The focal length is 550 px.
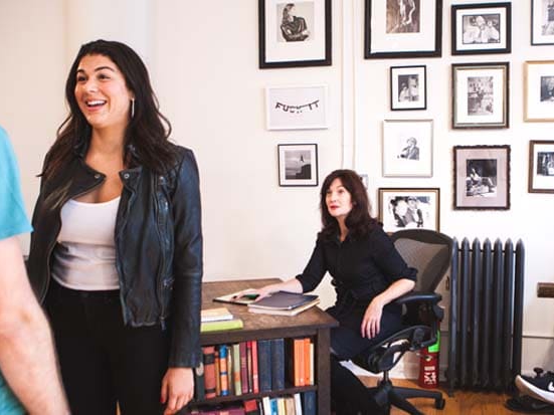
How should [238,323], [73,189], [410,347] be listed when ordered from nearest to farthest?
[73,189] → [238,323] → [410,347]

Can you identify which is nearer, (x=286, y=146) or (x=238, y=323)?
(x=238, y=323)

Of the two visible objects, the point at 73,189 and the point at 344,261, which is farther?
the point at 344,261

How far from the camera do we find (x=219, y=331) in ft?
6.11

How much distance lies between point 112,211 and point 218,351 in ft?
2.54

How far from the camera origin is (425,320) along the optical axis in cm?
256

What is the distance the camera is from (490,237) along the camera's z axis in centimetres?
320

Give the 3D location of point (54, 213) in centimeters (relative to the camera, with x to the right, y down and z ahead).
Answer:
(-54, 1, 138)

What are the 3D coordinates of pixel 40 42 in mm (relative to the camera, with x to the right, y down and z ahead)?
(-1488, -1041, 3569)

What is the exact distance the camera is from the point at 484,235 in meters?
3.21

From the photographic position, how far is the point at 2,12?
361 centimetres

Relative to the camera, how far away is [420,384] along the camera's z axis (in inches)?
126

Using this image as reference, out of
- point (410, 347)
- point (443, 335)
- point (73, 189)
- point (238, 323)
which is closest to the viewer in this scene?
point (73, 189)

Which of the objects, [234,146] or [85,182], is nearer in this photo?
[85,182]

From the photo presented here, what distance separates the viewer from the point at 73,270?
1382 millimetres

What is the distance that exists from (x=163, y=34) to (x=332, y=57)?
1.06m

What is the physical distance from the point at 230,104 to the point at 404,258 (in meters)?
1.44

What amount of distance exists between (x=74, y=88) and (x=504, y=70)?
2.51m

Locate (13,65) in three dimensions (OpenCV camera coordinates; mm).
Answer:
(-1672, -902, 3605)

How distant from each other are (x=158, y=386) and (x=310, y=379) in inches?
29.6

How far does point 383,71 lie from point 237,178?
3.59 feet

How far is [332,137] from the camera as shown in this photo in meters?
3.33

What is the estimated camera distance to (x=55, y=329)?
4.65 ft
